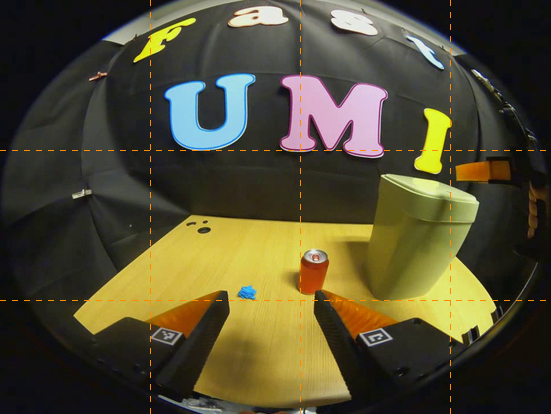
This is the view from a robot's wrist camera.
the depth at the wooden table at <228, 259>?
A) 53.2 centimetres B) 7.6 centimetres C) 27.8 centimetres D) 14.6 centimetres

A) 53.2 centimetres

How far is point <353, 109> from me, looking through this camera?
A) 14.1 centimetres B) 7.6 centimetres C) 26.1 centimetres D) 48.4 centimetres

D) 48.4 centimetres

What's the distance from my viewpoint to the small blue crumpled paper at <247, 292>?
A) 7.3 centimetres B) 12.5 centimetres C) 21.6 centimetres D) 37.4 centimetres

D) 37.4 centimetres

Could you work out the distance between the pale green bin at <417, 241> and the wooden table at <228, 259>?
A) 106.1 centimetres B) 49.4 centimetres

B) 49.4 centimetres

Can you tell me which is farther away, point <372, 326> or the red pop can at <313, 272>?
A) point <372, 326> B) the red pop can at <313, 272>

B) the red pop can at <313, 272>

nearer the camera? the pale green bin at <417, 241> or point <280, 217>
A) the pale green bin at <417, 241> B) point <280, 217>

A) the pale green bin at <417, 241>

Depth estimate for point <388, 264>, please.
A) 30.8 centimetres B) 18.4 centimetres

A) 30.8 centimetres

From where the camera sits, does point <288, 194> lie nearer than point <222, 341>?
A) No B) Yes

A) No

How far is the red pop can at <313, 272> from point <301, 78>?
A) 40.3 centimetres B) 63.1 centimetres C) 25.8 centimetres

B) 63.1 centimetres

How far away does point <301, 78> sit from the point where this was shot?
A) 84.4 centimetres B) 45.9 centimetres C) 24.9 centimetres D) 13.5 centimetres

B) 45.9 centimetres

